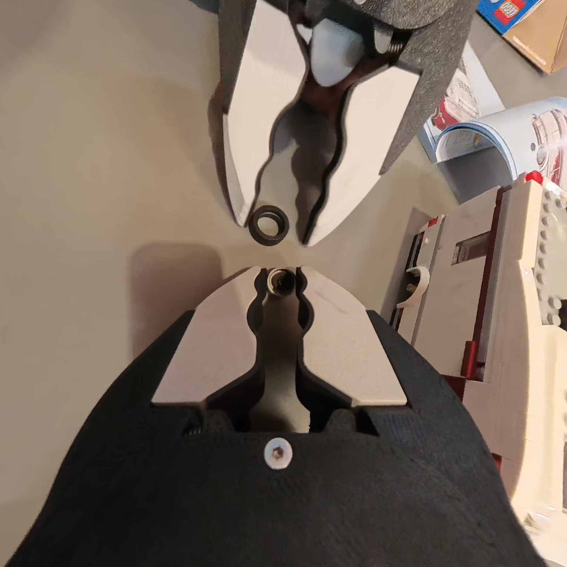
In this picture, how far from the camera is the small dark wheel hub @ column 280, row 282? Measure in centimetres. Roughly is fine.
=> 14 cm
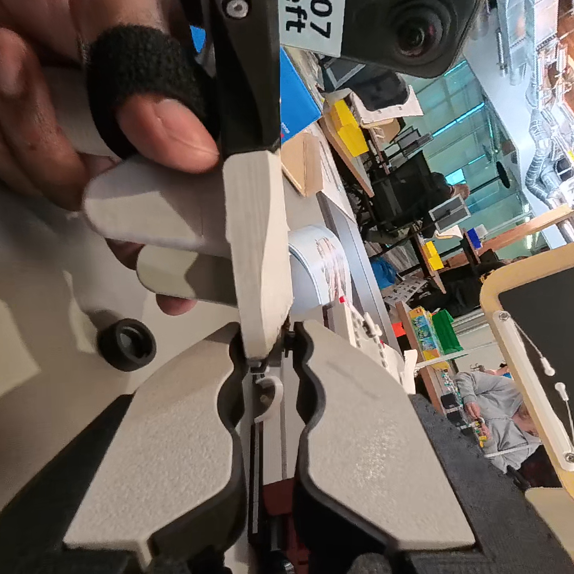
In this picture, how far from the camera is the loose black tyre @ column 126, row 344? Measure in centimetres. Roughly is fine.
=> 18 cm
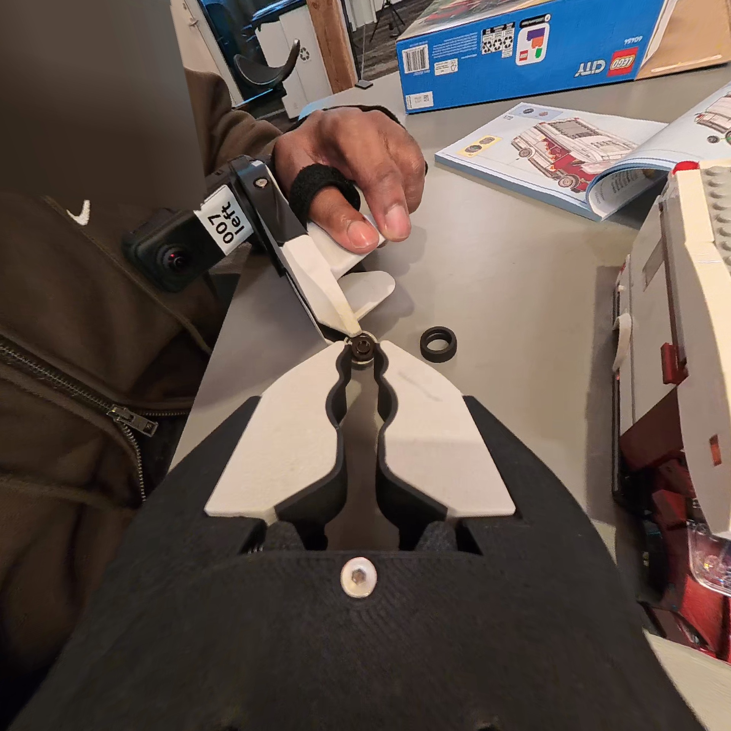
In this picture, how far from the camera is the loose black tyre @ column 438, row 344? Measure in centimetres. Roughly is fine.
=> 21 cm
